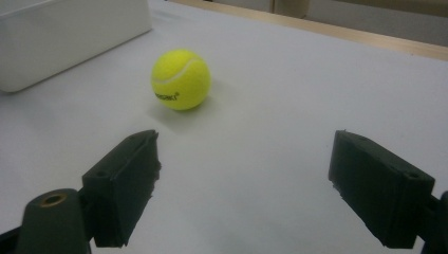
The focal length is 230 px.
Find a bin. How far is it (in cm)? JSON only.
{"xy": [63, 36], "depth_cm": 33.7}
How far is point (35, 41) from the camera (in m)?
0.314
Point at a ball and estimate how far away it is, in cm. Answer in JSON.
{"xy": [181, 79], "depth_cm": 23.0}
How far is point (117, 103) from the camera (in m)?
0.296
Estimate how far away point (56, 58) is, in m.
0.342
